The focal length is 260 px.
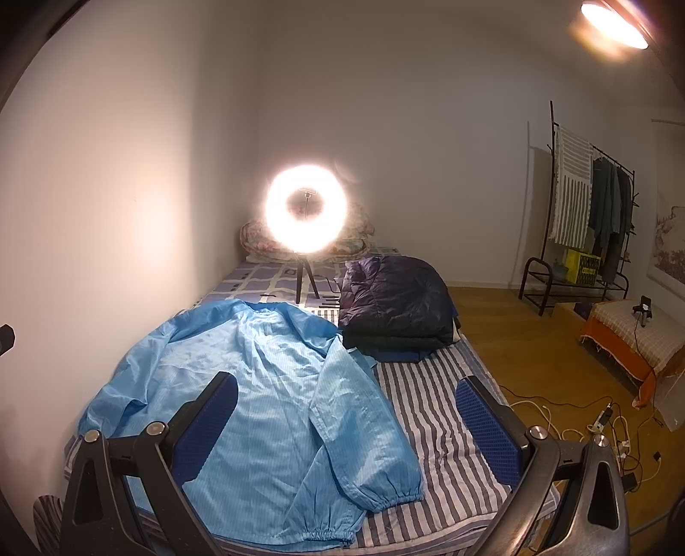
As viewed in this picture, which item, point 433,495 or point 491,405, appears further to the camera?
point 433,495

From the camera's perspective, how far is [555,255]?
159.9 cm

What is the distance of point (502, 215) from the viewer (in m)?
1.80

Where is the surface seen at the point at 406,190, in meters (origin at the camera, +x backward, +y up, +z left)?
(-1.746, 0.758, -0.432)

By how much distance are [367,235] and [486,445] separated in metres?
1.41

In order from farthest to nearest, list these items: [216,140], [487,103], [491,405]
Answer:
[487,103] > [216,140] > [491,405]

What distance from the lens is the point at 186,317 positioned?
75.0 centimetres

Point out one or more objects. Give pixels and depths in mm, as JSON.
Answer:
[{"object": "elastic cuffs", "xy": [396, 492], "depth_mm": 304}]

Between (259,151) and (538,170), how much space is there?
226.5 cm

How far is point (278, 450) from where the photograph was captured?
15.62 inches

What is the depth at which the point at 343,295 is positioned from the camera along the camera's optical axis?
2.356 ft

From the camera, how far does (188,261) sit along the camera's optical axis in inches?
36.17

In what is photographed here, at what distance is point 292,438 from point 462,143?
2.06 meters

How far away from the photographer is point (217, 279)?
47.44 inches

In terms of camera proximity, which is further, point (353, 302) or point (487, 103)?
point (487, 103)

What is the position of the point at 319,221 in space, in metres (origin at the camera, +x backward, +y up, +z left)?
(-0.914, 0.270, 0.093)

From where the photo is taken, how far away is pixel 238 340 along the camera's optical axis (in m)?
0.68

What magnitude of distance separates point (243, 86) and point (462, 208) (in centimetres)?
174.0
